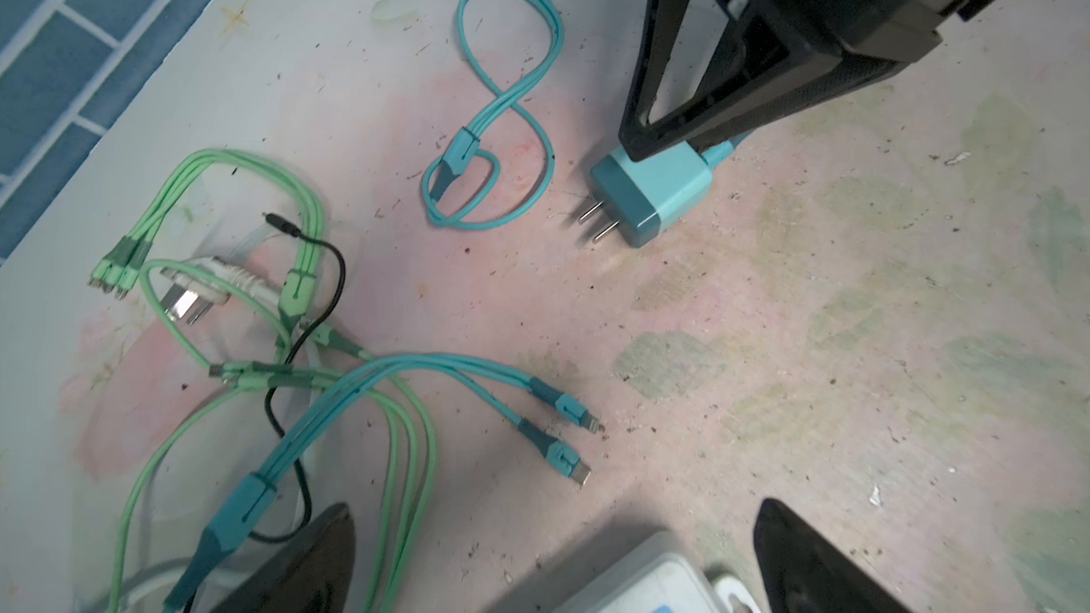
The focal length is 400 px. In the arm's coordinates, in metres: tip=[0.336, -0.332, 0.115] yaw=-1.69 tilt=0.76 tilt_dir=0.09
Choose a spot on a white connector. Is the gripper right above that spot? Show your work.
White connector: pixel (194, 291)
Where the gripper would land: (587, 463)
Gap right in the picture ≈ -0.219 m
Gap up in the picture ≈ 0.083 m
Picture right, in the arm's axes = (cos(yaw), sin(yaw)) = (cos(-1.69), sin(-1.69)) = (-0.119, -0.993)
Picture up, in the arm's axes = (-sin(yaw), cos(yaw)) = (0.993, -0.119)
Move = gap right × picture right + gap up × picture up = -0.219 × (-0.119, -0.993) + 0.083 × (0.993, -0.119) = (0.108, 0.208) m
Goal = tip + move = (0.336, -0.332) + (0.108, 0.208) = (0.444, -0.124) m
Distance to move = √(0.108² + 0.208²) = 0.234 m
Lined up (within 0.02 m)? 0.234 ≥ 0.02, so no
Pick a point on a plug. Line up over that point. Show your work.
Plug: pixel (652, 194)
Where the gripper would land: (587, 463)
Gap right in the picture ≈ 0.035 m
Gap up in the picture ≈ 0.105 m
Picture right, in the arm's axes = (cos(yaw), sin(yaw)) = (cos(-1.69), sin(-1.69)) = (-0.119, -0.993)
Picture up, in the arm's axes = (-sin(yaw), cos(yaw)) = (0.993, -0.119)
Move = gap right × picture right + gap up × picture up = 0.035 × (-0.119, -0.993) + 0.105 × (0.993, -0.119) = (0.100, -0.047) m
Goal = tip + move = (0.336, -0.332) + (0.100, -0.047) = (0.436, -0.379) m
Distance to move = √(0.100² + (-0.047)²) = 0.110 m
Lined up before the move (within 0.02 m)? 0.110 ≥ 0.02, so no
